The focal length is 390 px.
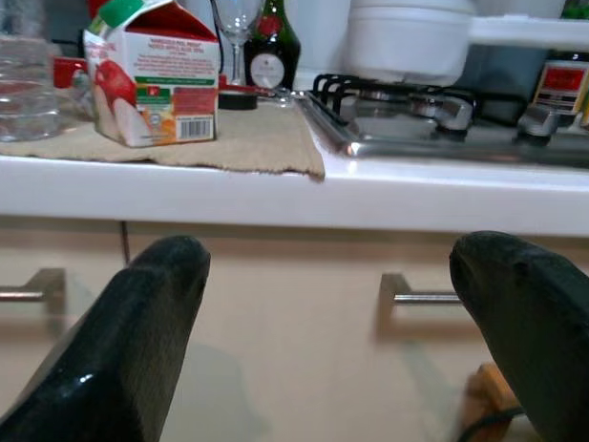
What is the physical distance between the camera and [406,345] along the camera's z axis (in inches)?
13.15

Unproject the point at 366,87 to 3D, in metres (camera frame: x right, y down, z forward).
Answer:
(0.104, -0.195, 0.556)

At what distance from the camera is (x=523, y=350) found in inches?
2.98

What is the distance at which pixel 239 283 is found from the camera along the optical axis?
0.294 metres

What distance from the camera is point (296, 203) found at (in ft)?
0.833

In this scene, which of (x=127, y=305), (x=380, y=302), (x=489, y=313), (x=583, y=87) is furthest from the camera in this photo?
(x=583, y=87)

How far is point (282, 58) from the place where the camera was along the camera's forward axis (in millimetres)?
627

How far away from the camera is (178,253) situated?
86 mm

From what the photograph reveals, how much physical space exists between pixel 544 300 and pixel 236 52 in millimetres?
656

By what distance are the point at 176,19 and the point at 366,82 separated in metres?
0.368

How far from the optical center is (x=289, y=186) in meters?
0.249

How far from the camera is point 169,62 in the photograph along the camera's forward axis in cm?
25.3

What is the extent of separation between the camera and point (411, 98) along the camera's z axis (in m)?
0.500

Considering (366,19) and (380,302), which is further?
(366,19)

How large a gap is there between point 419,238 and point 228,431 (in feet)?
0.840

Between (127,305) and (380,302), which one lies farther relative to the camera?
(380,302)

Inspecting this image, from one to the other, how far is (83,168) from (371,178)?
0.598ft

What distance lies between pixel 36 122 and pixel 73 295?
12.6 centimetres

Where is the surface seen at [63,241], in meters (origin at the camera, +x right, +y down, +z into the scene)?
(-0.160, 0.014, 0.267)

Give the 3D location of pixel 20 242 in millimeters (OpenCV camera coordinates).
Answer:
(-188, 14, 263)

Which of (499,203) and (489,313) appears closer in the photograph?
(489,313)

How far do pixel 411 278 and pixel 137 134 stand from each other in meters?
0.229

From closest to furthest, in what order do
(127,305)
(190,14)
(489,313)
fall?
1. (127,305)
2. (489,313)
3. (190,14)
